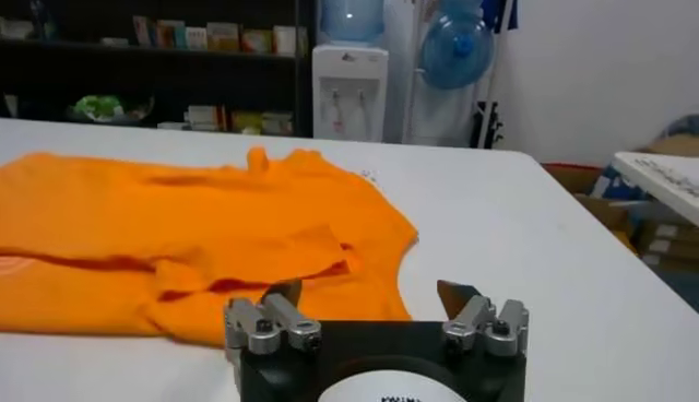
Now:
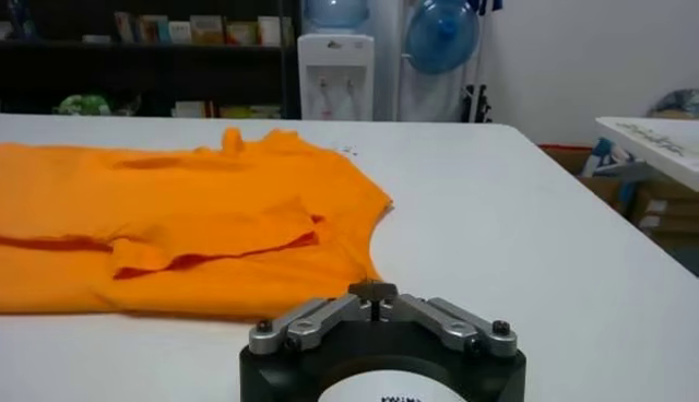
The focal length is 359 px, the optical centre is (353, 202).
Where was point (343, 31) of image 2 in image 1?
[358, 44]
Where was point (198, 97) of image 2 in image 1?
[210, 102]
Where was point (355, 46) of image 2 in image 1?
[369, 59]
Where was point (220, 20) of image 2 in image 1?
[236, 27]
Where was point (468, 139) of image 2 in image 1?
[484, 167]
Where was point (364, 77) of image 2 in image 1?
[376, 90]
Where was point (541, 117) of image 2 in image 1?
[551, 135]
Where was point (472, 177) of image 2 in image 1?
[490, 211]
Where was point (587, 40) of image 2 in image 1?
[600, 62]
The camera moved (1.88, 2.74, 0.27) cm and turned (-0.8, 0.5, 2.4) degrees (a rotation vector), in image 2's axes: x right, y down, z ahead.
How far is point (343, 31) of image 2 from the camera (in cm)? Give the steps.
In image 1: (358, 44)
Lens distortion: small
Without the rotation = (358, 44) rotated by (0.8, -0.5, -2.4) degrees = (348, 38)
Disparity in y = 38 - 31 = 7 px, too small to triangulate
Estimated depth: about 143.8 cm
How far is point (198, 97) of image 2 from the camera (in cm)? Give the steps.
In image 1: (210, 102)
Lens distortion: small
Without the rotation = (210, 102) rotated by (0.8, -0.5, -2.4) degrees = (202, 102)
Disparity in y = 102 - 97 = 5 px, too small to triangulate
Estimated depth: about 183.7 cm
